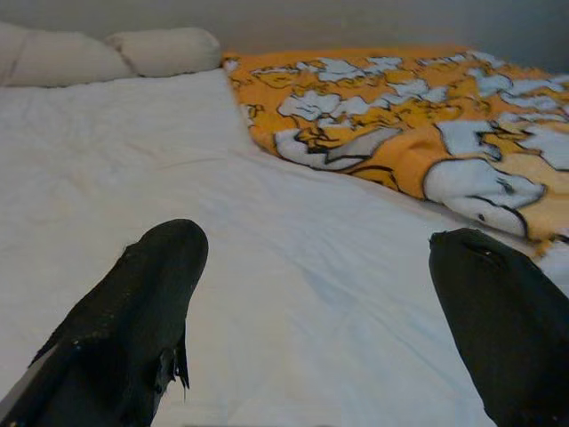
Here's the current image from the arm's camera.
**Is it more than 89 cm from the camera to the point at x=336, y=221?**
nope

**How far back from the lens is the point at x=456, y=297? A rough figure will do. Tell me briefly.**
Approximately 9 cm.

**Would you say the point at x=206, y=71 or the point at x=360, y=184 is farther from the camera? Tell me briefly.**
The point at x=206, y=71 is further away.

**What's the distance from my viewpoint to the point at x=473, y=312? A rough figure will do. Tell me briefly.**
The point at x=473, y=312 sits about 8 cm away.

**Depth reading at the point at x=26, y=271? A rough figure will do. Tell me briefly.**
Approximately 38 cm.

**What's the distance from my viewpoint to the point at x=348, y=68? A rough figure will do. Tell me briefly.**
The camera is 98 cm from the point at x=348, y=68.

